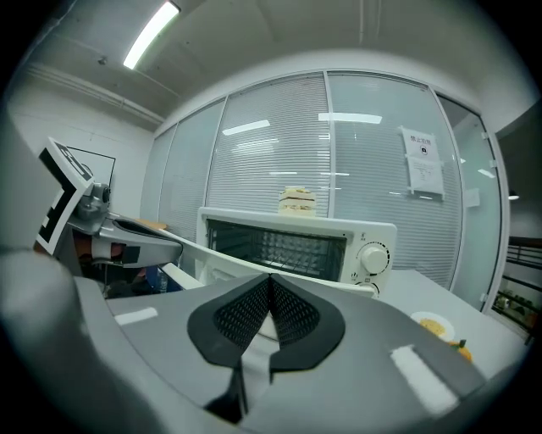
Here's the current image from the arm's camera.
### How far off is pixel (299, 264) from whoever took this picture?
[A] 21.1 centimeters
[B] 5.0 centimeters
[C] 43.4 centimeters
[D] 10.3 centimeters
C

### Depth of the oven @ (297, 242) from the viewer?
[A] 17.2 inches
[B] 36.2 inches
A

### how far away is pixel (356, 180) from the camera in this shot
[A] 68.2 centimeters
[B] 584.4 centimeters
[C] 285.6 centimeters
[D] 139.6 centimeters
A

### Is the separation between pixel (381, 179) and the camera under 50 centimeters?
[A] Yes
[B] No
B

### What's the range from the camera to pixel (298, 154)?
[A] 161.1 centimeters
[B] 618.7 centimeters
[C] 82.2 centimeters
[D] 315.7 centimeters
C

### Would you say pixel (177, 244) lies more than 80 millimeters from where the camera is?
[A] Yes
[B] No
A

